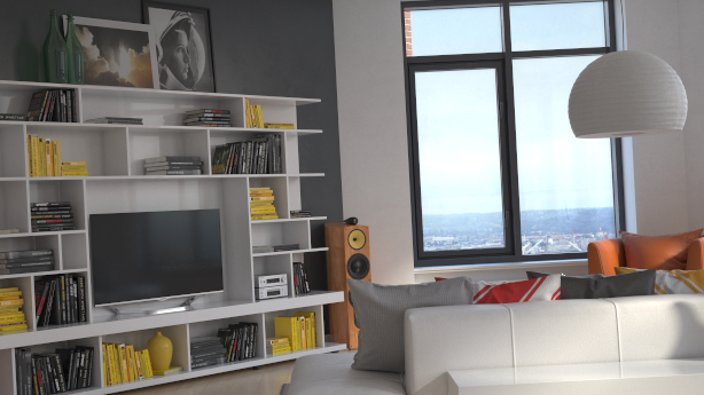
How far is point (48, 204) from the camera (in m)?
6.59
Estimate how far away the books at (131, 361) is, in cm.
684.4
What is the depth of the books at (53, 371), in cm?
648.5
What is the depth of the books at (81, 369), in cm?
659.7
